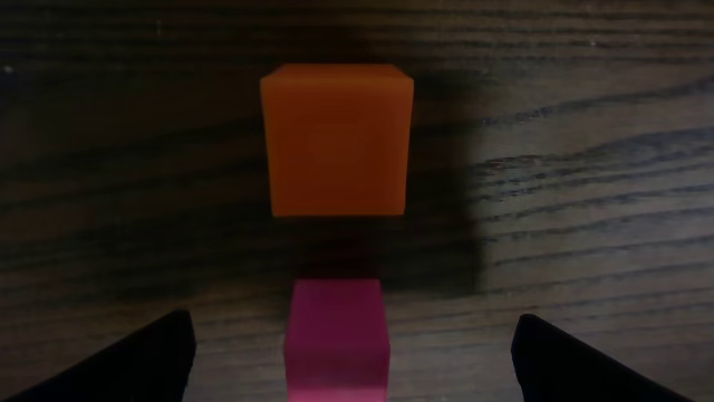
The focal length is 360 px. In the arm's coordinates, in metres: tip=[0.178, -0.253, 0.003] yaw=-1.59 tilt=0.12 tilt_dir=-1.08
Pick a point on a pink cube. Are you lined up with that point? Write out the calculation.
Pink cube: at (338, 342)
Going straight down, the gripper lands at: (350, 335)
Offset right in the image ≈ -0.003 m
Offset up in the image ≈ 0.007 m
Image right, in the arm's axes = (cos(yaw), sin(yaw)) = (cos(-1.59), sin(-1.59)) = (-0.019, -1.000)
Image up, in the arm's axes = (-sin(yaw), cos(yaw)) = (1.000, -0.019)
Move = offset right × image right + offset up × image up = -0.003 × (-0.019, -1.000) + 0.007 × (1.000, -0.019) = (0.007, 0.003) m
Target = tip + move = (0.178, -0.253) + (0.007, 0.003) = (0.185, -0.250) m
Length of the move = √(0.007² + 0.003²) = 0.008 m
Lined up (within 0.02 m)? 0.008 < 0.02, so yes
